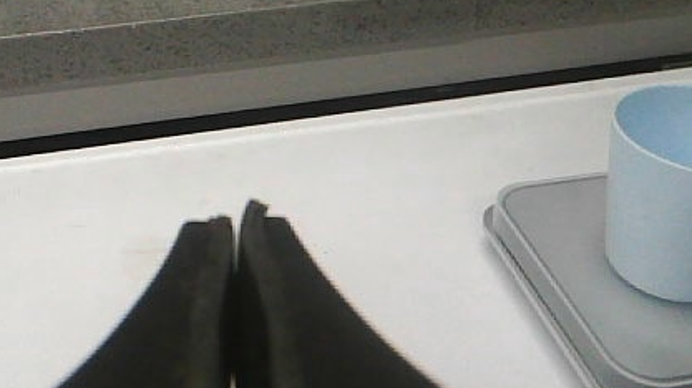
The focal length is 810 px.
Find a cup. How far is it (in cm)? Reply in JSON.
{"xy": [684, 213], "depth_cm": 35.3}
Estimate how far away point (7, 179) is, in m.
0.56
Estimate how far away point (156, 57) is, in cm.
56.4
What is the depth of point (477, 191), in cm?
52.9
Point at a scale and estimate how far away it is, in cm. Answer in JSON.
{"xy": [672, 370], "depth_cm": 35.7}
